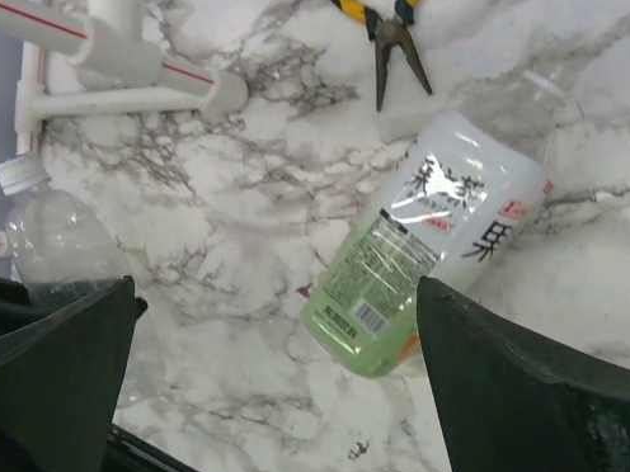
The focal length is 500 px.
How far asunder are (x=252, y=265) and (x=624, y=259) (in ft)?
0.968

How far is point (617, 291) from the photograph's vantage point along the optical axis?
0.313 meters

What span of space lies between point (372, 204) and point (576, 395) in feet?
0.859

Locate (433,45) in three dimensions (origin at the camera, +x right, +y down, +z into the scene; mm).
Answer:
(89, -144, 374)

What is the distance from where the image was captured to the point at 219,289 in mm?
492

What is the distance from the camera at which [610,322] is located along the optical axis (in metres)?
0.315

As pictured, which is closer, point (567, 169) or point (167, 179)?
point (567, 169)

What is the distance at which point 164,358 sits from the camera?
53.7 cm

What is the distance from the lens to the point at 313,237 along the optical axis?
432mm

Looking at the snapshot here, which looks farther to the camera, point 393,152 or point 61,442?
point 393,152

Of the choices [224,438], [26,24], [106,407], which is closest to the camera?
[106,407]

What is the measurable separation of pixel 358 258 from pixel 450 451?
0.674 feet

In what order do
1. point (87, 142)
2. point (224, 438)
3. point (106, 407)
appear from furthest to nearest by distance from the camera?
point (87, 142), point (224, 438), point (106, 407)

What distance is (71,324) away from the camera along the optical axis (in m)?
0.107

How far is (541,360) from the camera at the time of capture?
0.277 feet

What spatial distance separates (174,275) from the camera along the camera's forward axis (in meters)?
0.527

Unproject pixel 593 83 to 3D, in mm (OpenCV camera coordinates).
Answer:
(177, -97, 318)

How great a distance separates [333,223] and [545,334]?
0.179 meters

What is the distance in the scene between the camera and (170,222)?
1.736ft

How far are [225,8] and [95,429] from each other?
461 millimetres

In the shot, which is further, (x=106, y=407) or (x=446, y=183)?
(x=446, y=183)

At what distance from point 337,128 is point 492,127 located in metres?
0.126

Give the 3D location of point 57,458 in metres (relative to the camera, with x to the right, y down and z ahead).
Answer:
(-0.052, 0.045, 0.099)
